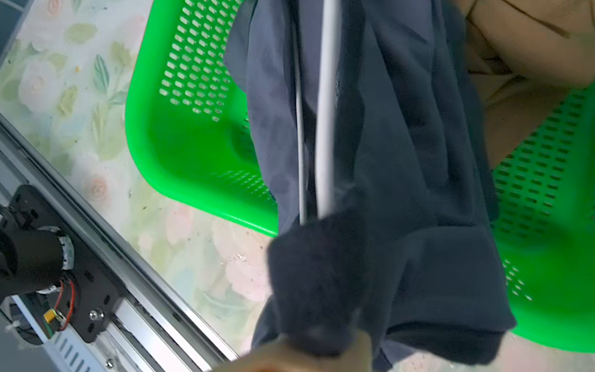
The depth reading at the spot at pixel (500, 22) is 25.6 cm.
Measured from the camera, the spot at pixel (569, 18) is 24.6 cm away.
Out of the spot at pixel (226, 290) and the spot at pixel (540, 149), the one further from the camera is the spot at pixel (226, 290).
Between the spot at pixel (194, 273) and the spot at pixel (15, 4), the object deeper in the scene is the spot at pixel (15, 4).
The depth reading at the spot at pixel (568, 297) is 20.1 cm.
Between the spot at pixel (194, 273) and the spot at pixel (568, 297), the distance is 31.2 cm.
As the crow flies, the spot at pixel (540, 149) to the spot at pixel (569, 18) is 8.7 cm.
